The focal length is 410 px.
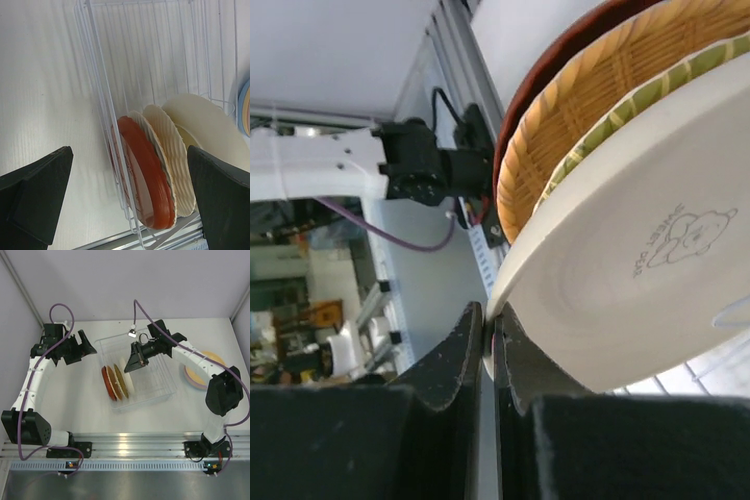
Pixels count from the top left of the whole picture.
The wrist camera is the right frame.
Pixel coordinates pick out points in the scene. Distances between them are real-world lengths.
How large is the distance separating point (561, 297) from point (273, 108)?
747mm

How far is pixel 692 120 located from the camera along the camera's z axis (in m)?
0.10

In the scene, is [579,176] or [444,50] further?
[444,50]

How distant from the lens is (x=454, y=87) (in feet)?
2.00

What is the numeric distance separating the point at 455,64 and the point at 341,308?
435.8 centimetres

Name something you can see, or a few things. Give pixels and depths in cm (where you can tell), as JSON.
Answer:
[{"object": "mustard plate", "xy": [625, 93]}, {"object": "cream plate", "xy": [667, 239], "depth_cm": 16.7}, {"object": "red plate", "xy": [514, 112], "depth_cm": 18.5}]

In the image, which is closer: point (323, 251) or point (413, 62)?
point (413, 62)

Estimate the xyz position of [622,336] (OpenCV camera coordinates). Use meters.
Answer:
(0.063, 0.044, 0.208)

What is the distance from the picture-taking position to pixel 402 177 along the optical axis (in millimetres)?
447

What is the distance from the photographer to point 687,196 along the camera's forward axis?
14.8 centimetres

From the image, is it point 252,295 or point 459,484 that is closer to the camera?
point 459,484

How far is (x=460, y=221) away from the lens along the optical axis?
0.62 meters

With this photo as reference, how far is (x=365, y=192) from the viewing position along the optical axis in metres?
0.45

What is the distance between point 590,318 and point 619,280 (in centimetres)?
2.4

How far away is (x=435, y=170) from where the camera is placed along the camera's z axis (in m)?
0.46

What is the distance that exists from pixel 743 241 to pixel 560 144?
0.310 feet

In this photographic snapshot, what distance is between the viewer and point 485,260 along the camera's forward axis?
1.856ft

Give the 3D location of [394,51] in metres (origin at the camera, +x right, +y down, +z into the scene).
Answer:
(-0.182, -0.342, 0.701)
